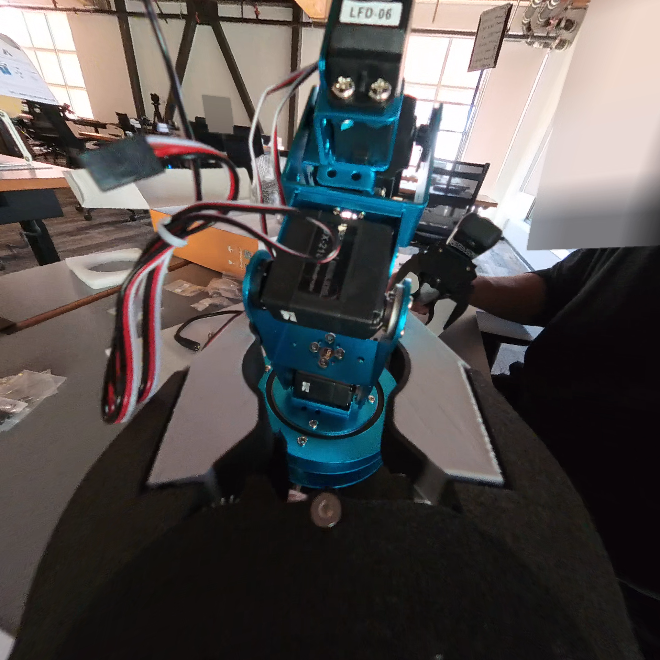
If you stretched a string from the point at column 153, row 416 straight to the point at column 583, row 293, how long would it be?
46.6 cm.

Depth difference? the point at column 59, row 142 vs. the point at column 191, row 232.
323.0 cm.

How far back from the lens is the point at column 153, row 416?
7.4 cm.

